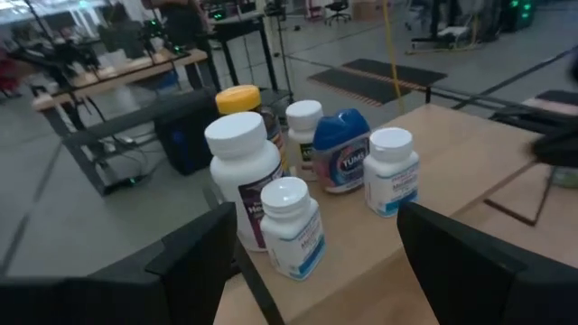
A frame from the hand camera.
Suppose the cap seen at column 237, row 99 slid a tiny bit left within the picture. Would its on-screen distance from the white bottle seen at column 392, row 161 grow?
yes
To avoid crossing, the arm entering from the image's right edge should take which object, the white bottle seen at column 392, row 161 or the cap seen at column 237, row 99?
the white bottle
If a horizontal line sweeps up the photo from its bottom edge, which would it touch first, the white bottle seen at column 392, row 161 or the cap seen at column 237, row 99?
the white bottle
